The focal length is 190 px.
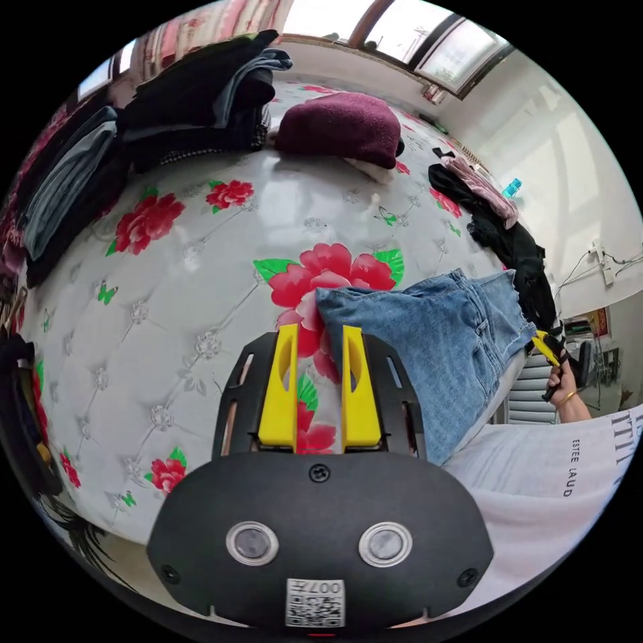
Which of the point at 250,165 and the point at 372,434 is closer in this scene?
the point at 372,434

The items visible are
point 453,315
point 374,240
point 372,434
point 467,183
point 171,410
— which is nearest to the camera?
point 372,434

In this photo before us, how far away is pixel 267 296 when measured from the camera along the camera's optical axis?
22.0 centimetres

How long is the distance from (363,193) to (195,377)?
1.338 feet

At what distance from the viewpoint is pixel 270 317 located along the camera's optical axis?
21.5 centimetres

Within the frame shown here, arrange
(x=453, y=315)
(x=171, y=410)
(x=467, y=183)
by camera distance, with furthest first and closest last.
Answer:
1. (x=467, y=183)
2. (x=453, y=315)
3. (x=171, y=410)

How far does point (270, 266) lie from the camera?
0.229 meters

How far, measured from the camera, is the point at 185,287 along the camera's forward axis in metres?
0.195

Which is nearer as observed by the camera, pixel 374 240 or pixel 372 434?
pixel 372 434

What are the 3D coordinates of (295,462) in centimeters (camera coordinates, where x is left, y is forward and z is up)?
(0.9, 4.8, -4.1)

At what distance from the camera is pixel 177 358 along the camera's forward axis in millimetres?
176

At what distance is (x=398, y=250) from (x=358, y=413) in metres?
0.299

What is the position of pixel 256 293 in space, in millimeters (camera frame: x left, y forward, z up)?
(82, 217, 40)

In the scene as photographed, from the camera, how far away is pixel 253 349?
9.7 cm

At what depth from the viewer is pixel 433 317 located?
0.712 ft

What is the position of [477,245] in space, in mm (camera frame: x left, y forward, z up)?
(-449, 412, 236)

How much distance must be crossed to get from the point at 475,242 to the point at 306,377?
1.915ft

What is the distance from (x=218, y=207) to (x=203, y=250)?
0.082 meters

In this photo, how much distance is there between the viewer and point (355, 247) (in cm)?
27.0

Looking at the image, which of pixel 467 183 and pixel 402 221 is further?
pixel 467 183

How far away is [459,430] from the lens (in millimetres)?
203

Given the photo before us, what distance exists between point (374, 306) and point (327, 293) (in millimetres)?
55

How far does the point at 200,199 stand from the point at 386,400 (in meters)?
0.357
